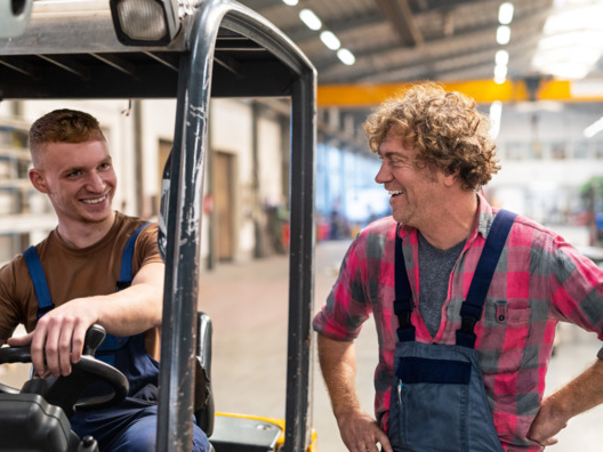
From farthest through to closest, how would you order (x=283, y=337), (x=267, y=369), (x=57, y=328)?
(x=283, y=337), (x=267, y=369), (x=57, y=328)

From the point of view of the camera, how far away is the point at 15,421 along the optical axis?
1347 mm

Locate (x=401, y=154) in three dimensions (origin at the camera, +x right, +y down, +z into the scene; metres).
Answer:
(0.31, -0.22, 2.10)

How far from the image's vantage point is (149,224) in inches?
86.3

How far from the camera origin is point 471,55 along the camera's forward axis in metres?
20.0

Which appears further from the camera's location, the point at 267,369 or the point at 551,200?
the point at 551,200

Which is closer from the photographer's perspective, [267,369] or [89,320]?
[89,320]

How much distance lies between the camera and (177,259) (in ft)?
4.30

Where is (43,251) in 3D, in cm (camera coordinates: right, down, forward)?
(-85, 8, 219)

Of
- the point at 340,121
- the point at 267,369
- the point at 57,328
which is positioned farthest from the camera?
the point at 340,121

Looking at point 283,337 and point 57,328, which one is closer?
point 57,328

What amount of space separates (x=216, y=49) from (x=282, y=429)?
1.47m

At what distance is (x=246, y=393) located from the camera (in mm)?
5733

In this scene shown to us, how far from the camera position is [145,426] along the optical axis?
72.9 inches

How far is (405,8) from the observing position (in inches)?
503

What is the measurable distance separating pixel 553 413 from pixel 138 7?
1.54 meters

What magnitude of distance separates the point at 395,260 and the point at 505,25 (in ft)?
50.1

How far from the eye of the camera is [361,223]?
87.1ft

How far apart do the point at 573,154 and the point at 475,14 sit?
814 inches

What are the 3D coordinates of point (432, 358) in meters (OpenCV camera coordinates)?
(0.38, 0.39, 1.95)

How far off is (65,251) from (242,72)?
83cm

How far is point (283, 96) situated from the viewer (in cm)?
221

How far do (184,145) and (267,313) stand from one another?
816 centimetres
